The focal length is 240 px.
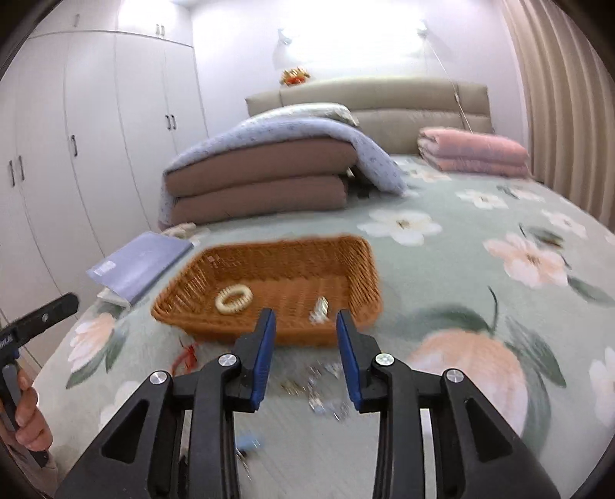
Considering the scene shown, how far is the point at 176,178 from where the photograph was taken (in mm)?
683

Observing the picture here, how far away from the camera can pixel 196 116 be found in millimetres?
1678

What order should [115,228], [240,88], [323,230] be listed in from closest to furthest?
[323,230] → [115,228] → [240,88]

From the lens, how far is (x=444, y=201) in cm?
62.5

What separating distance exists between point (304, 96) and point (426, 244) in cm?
153.3

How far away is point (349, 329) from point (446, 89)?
1.918 m

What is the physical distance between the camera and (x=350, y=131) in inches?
23.46

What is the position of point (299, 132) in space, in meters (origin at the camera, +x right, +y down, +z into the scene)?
(-0.022, -0.349, 0.604)

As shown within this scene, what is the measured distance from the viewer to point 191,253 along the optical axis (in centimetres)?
56.6

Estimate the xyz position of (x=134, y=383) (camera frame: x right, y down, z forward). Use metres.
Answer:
(-0.238, 0.177, 0.224)

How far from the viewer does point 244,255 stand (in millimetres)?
396

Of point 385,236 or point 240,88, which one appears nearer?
point 385,236

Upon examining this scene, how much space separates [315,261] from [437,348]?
0.738 ft

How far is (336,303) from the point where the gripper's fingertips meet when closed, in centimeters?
19.3

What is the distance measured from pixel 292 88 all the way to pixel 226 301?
5.582ft

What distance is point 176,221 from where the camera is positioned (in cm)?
75.9

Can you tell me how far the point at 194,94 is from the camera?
1590 mm

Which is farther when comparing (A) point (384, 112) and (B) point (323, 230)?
(A) point (384, 112)

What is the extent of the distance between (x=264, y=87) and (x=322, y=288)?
194.5 centimetres

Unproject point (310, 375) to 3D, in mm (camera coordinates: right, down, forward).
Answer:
(4, 130, 232)

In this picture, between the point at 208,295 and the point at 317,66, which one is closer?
the point at 208,295

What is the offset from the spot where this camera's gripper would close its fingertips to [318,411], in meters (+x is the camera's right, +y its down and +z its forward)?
(0.010, 0.115, 0.063)

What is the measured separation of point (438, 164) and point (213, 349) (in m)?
1.238

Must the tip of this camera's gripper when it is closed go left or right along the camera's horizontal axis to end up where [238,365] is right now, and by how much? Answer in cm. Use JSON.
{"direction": "left", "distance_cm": 2.6}

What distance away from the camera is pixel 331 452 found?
0.499 feet

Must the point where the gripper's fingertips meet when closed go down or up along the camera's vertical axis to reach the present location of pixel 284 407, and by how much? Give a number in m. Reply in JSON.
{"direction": "down", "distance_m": 0.117}

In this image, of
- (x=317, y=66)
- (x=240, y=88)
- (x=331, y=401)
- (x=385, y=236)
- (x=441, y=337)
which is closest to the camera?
(x=331, y=401)
